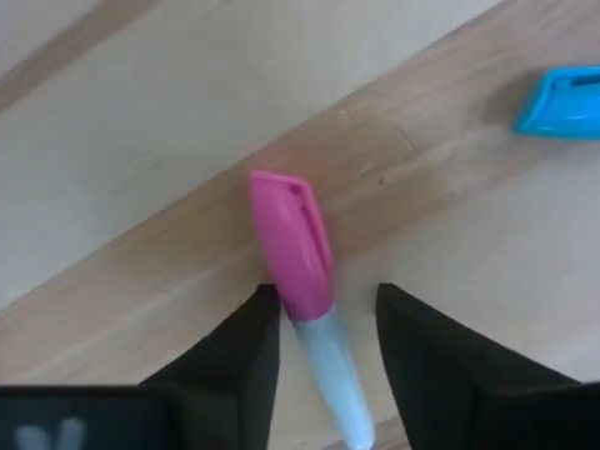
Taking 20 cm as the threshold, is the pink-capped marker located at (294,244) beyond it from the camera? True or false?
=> false
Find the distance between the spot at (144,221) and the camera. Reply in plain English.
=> Looks like 9.1 cm.
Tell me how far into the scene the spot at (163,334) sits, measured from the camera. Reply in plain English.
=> About 10.0 cm.
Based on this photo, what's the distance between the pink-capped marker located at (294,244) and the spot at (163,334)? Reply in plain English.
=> ~4.3 cm
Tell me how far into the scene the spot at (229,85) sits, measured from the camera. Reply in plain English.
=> Roughly 8.3 cm from the viewpoint.
